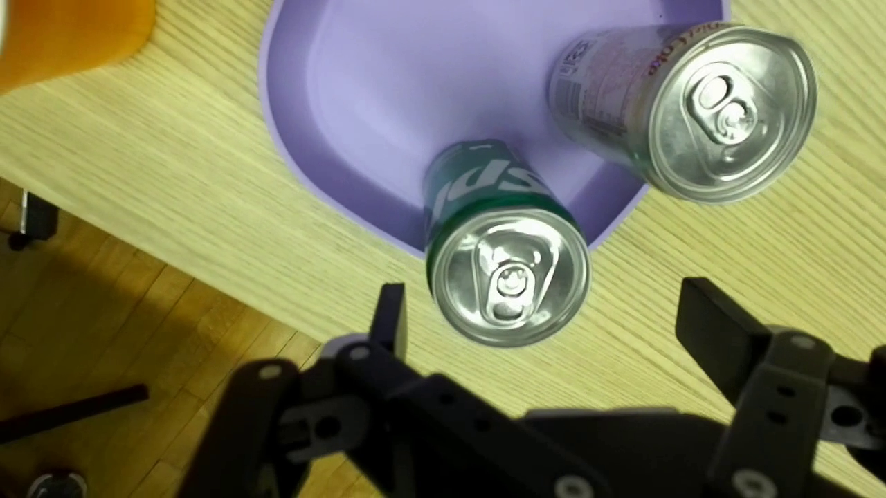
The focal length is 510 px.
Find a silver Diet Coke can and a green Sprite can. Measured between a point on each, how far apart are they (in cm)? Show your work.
Silver Diet Coke can: at (684, 99), depth ≈ 15.0 cm
Green Sprite can: at (509, 268), depth ≈ 16.2 cm
Gap in the image plane ≈ 7.1 cm
Depth gap = 16.2 − 15.0 = 1.2 cm
Straight-line distance = √(gap in the image plane² + depth gap²) = √(7.1² + 1.2²) = 7.2 cm
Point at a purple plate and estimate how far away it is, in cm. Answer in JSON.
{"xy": [398, 77], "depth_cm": 24.1}
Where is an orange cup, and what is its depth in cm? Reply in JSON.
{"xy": [66, 37], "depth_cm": 16.2}
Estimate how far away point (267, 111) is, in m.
0.216
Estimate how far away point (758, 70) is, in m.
0.148
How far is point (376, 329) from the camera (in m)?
0.129
